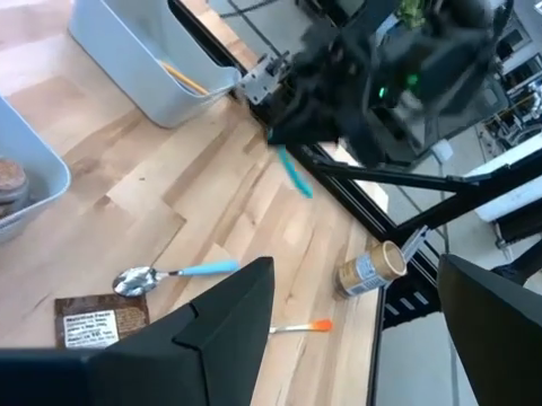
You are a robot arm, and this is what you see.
the jar seen at column 1, row 179 left-right relation to gripper = left
the jar seen at column 1, row 179 axial distance ahead of gripper (cm) = 17.1
